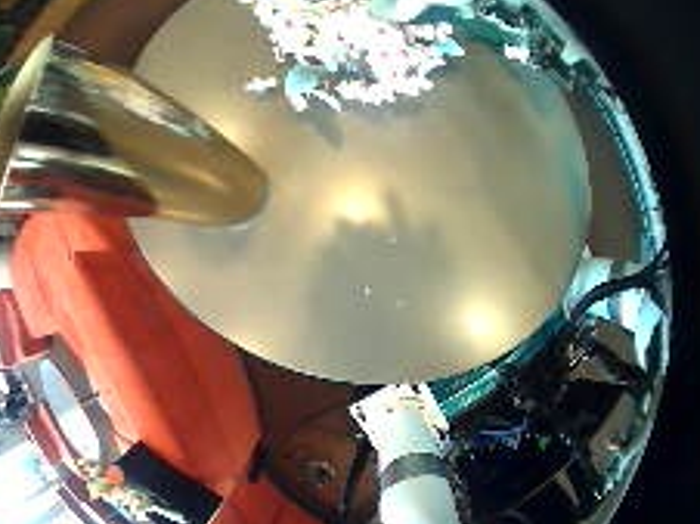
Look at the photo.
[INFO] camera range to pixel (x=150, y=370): 47.6 cm
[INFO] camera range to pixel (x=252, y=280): 29.6 cm
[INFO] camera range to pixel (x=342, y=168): 29.8 cm
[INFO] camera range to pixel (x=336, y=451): 111.1 cm
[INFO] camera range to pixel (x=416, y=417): 34.4 cm
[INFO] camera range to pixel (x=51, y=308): 60.4 cm
